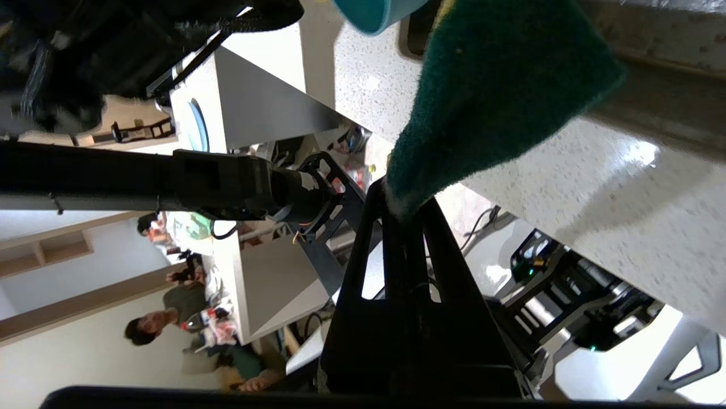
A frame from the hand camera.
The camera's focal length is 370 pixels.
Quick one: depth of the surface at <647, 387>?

88.3 centimetres

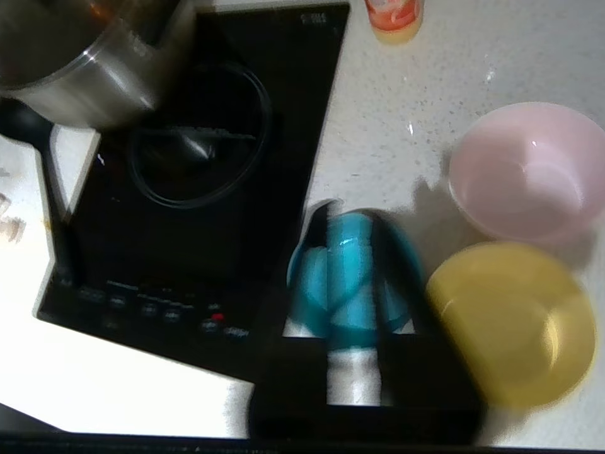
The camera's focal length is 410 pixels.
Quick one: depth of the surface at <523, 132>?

37.8 centimetres

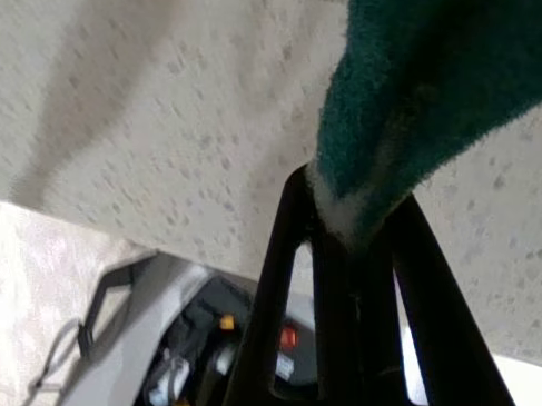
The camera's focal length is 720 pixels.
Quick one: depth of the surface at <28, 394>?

144.8 centimetres

